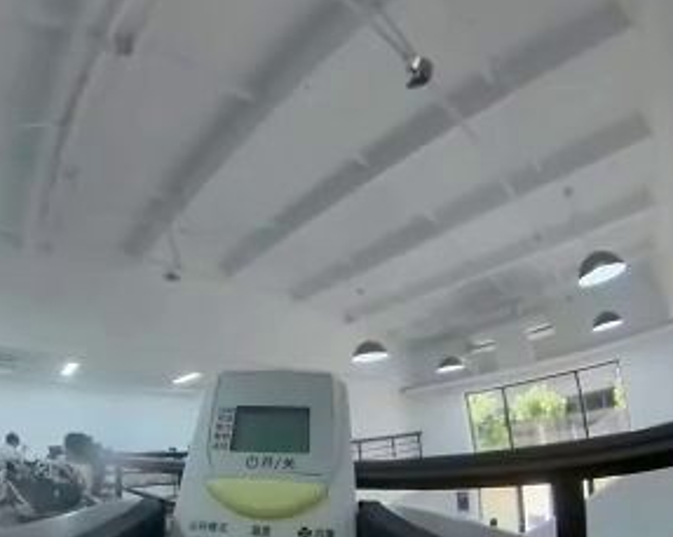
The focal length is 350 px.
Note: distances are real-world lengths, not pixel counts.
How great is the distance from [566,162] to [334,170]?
106.69 inches

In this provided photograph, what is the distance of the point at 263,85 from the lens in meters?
2.744

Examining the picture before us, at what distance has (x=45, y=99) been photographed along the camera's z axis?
2101 millimetres

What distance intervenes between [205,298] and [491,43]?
4582 mm

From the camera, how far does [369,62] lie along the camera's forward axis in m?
2.791

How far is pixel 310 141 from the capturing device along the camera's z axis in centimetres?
347.2

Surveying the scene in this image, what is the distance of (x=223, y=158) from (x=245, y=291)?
2.844m

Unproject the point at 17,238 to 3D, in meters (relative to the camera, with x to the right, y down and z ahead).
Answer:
(-3.827, -0.542, 3.309)

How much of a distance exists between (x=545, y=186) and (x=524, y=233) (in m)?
1.067

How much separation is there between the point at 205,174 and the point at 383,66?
6.039 feet

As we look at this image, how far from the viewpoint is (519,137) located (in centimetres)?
371.3

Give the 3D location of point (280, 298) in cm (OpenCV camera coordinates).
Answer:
(-94.2, 50.8, 596.1)

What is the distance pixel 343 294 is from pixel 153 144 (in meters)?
4.093

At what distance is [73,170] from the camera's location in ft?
8.868

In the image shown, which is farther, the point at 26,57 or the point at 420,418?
the point at 420,418

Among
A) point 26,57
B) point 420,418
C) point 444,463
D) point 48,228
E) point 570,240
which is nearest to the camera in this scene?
point 444,463

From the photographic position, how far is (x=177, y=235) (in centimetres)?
435.3

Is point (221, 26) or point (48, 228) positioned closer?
point (221, 26)

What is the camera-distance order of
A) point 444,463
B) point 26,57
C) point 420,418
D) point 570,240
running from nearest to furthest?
point 444,463, point 26,57, point 570,240, point 420,418

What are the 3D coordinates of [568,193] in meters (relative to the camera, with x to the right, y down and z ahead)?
(2.963, -1.013, 4.374)

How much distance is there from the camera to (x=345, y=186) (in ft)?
13.196

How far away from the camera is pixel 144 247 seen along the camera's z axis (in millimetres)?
4066

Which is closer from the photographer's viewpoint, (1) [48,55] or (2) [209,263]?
(1) [48,55]
